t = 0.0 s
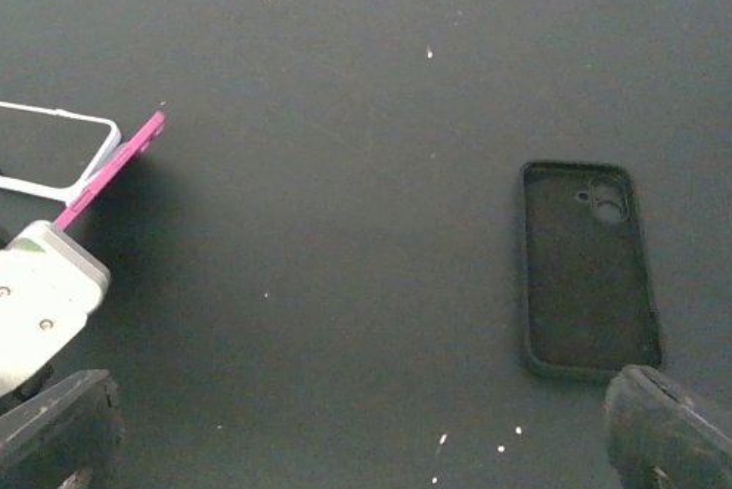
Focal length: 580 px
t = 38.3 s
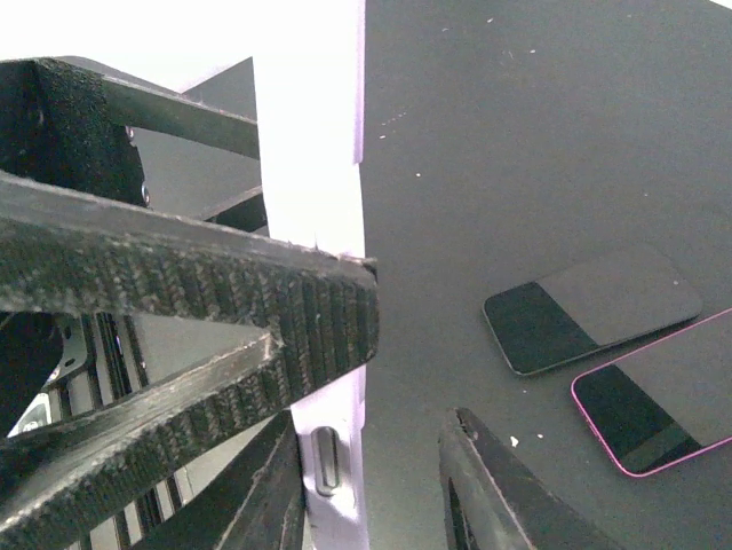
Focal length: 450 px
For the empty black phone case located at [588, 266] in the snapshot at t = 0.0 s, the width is 8.0 centimeters.
